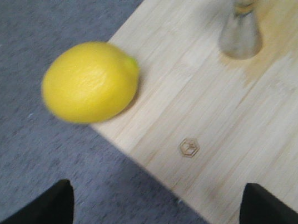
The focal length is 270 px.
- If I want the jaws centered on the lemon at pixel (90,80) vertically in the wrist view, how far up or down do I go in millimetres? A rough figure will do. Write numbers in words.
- up: twenty-eight millimetres
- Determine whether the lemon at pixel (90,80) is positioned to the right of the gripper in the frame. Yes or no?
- no
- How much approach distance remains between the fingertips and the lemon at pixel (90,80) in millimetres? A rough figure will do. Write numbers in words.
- one hundred ten millimetres
